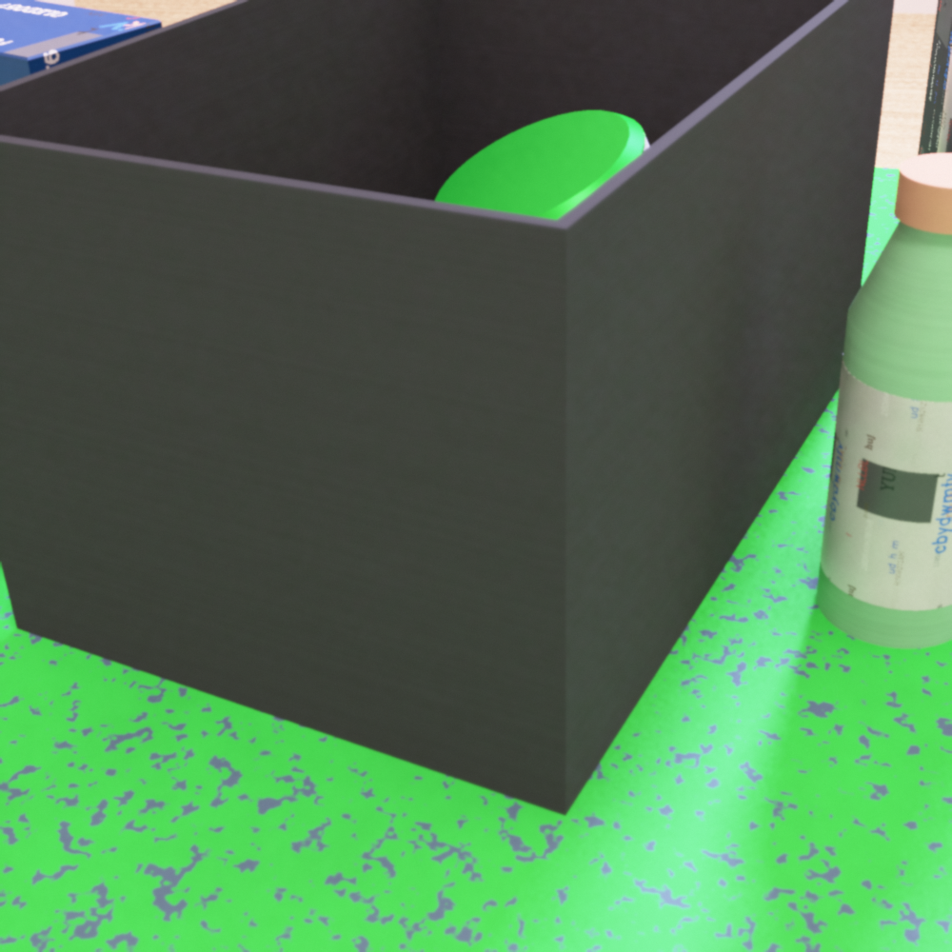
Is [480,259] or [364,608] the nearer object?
[480,259]

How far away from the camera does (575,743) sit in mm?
382

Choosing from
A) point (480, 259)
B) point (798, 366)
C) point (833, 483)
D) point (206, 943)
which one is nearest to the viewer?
point (480, 259)

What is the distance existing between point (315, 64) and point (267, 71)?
32 mm

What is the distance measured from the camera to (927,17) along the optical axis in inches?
186.90

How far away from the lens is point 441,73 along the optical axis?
63.6 cm

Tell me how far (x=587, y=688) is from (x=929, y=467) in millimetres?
122

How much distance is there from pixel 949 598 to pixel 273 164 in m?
0.29

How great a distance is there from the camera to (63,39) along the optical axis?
48.7 cm

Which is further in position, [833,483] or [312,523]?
[833,483]

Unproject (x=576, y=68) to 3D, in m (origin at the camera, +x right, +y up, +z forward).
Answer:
(0.043, 0.174, 0.604)

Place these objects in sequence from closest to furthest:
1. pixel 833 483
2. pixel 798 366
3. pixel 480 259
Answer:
pixel 480 259 → pixel 833 483 → pixel 798 366

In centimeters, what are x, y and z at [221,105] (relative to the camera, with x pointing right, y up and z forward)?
(-9.0, 13.1, 50.1)

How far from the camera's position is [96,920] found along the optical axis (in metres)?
0.36

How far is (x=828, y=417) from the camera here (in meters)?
0.58

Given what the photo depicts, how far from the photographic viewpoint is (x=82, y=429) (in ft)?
1.33

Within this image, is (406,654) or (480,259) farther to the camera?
(406,654)

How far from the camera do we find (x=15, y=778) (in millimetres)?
408

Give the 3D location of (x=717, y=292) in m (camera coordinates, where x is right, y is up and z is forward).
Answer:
(0.070, 0.053, 0.410)

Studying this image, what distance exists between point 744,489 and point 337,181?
0.21 meters

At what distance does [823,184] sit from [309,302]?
23.0 cm

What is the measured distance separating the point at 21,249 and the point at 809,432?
31.7 cm

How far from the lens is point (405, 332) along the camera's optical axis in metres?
0.34
